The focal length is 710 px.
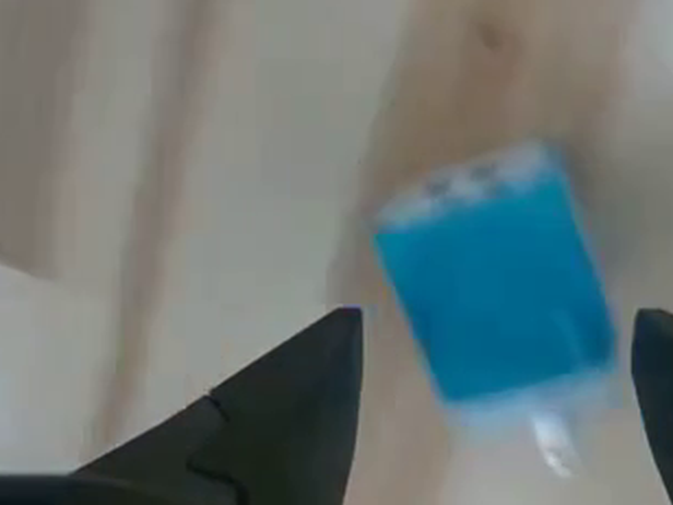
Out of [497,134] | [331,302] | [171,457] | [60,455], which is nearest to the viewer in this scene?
[171,457]

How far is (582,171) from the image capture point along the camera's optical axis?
131 millimetres

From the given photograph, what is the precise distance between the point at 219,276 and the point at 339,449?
72 mm

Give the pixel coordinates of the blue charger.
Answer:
(497, 276)

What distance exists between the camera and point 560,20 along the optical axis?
0.404ft

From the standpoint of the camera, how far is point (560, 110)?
0.422 ft

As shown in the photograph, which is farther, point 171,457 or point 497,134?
point 497,134

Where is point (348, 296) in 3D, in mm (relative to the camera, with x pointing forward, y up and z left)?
(152, -9, -3)

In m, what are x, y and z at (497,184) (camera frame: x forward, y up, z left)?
(0.111, 0.011, -0.026)

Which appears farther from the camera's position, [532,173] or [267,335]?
[267,335]

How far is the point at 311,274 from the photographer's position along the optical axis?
0.501ft

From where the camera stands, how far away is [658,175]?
0.128 meters

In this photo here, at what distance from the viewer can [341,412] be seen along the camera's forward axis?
9.4cm

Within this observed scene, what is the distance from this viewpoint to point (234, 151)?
0.147 m

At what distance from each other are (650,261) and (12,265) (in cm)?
13.8

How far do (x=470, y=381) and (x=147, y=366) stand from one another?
8.5 centimetres

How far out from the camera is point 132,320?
0.167m

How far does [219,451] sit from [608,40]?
100mm
